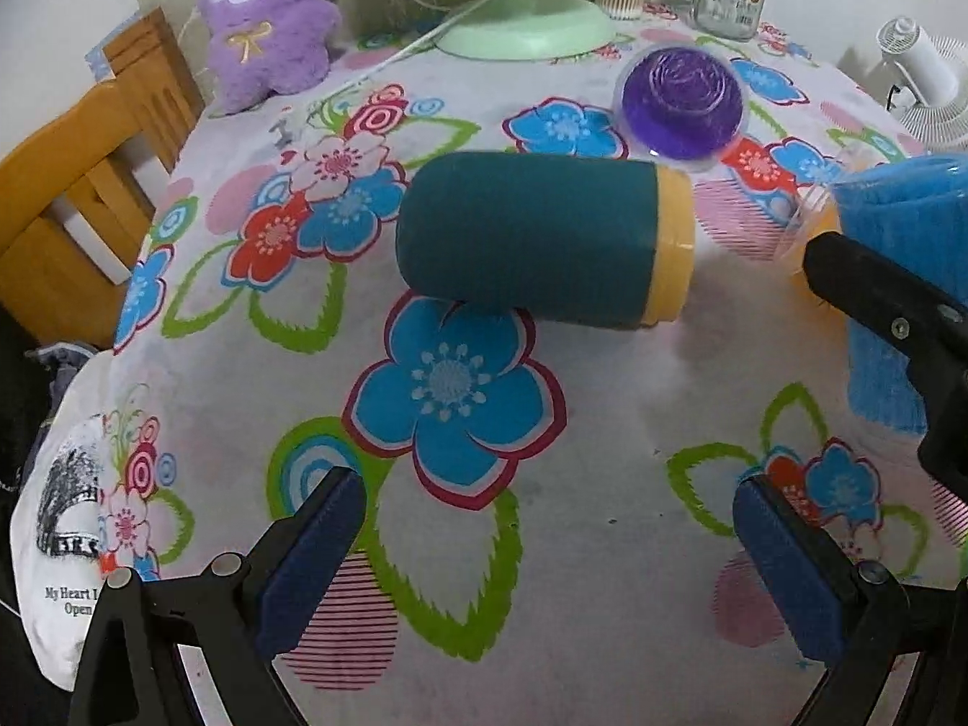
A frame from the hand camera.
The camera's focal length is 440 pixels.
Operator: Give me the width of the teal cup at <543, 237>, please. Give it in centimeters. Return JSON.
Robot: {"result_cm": 6.4}
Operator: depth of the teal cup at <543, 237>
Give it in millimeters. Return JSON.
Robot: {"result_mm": 148}
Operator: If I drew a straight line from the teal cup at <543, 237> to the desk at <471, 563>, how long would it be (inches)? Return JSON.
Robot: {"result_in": 4.5}
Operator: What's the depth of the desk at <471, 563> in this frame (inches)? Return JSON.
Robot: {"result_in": 5.4}
